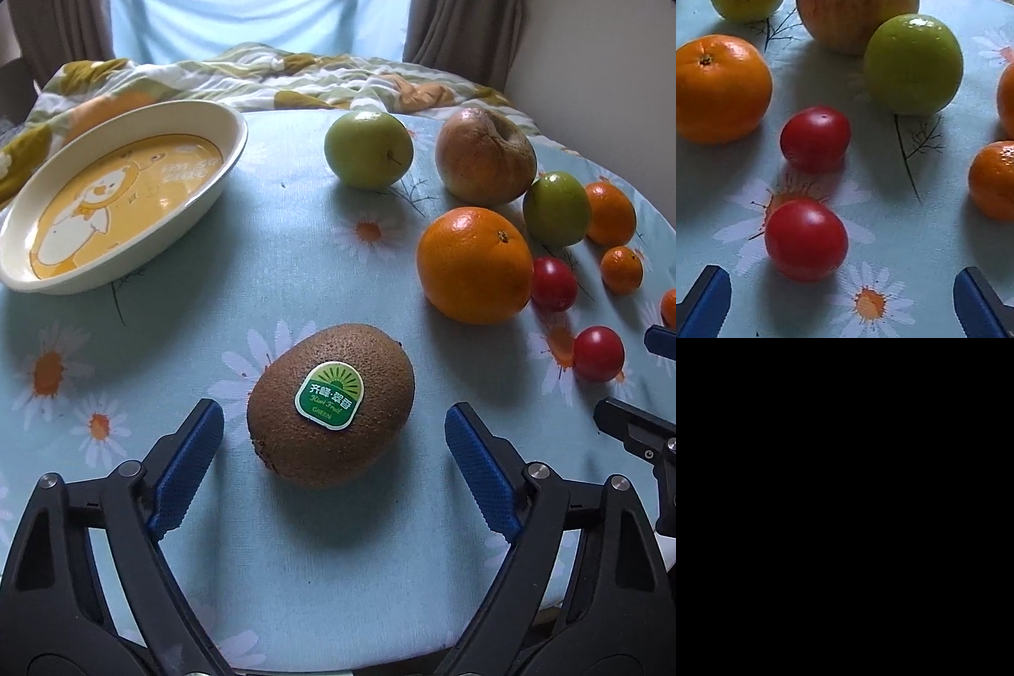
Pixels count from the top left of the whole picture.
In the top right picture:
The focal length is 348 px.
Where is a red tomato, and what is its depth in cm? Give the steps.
Location: (806, 240)
Edges: (763, 229), (847, 250)
Apparent span = sqrt((847 - 763)**2 + (250 - 229)**2) = 87 px
Physical span ~ 3.3 cm
Depth = focal length * physical span / apparent span = 348 * 3.3 / 87 = 13.2 cm
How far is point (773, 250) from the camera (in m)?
0.128
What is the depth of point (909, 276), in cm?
14.2
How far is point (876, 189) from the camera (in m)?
0.163
